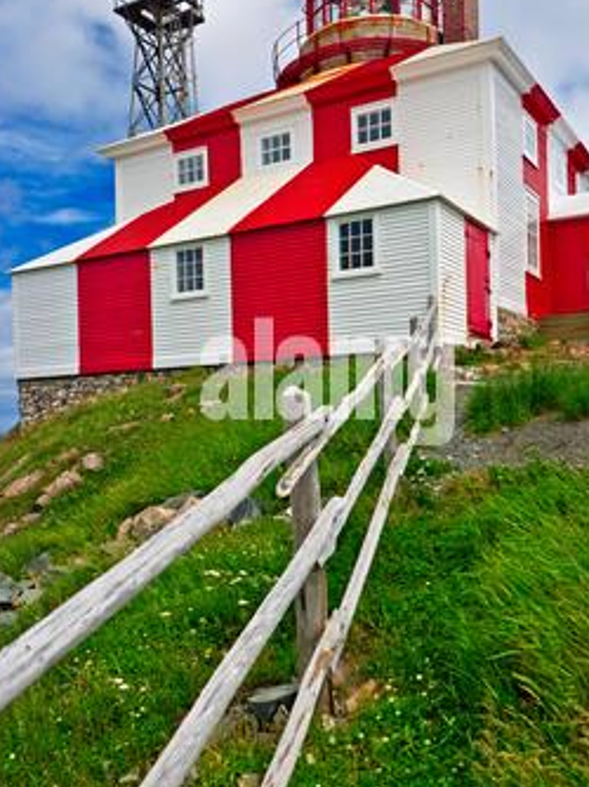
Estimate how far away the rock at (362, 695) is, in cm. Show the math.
Opposite edges: (344, 708), (379, 684)
Physical size ≈ 20.7 cm
Size in pixels = √((379 − 344)² + (708 − 684)²) = 42 px
Focal length ≈ 770 px
Depth = focal length × physical size / size in pixels = 770 × 20.7 / 42 = 379.5 cm
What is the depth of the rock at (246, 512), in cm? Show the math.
Opposite edges: (227, 520), (261, 508)
Physical size ≈ 32.5 cm
Size in pixels = √((261 − 227)² + (520 − 508)²) = 36 px
Depth = focal length × physical size / size in pixels = 770 × 32.5 / 36 = 695.1 cm
